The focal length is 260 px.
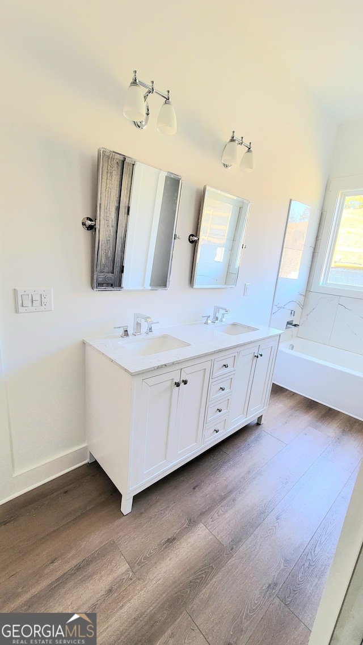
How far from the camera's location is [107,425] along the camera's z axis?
4.75ft

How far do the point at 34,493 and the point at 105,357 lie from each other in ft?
2.99

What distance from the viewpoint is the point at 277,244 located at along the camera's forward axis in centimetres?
270

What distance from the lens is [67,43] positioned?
3.84ft

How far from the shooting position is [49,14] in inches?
43.4

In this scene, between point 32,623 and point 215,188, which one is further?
point 215,188

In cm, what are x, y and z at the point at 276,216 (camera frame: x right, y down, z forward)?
(93, -103, 257)

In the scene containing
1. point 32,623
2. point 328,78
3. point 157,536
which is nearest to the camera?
point 32,623

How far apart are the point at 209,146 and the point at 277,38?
0.89 m

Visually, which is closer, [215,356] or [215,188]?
[215,356]

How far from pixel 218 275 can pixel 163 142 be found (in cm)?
99

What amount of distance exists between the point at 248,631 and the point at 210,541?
0.34 metres

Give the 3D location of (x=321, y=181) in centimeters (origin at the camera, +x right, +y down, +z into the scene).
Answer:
(160, -161, 301)

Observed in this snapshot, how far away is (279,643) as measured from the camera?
100 centimetres

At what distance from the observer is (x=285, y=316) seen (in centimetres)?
316

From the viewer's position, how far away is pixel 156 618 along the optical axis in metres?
1.02

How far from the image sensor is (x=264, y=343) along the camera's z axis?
1978 mm

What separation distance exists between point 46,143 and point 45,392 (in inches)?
48.8

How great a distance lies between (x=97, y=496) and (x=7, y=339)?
101cm

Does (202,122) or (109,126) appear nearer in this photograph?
(109,126)

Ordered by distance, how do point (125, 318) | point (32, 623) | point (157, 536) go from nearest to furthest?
point (32, 623), point (157, 536), point (125, 318)

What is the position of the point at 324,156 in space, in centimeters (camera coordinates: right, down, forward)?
(157, -183, 289)

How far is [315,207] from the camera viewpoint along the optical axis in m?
3.08
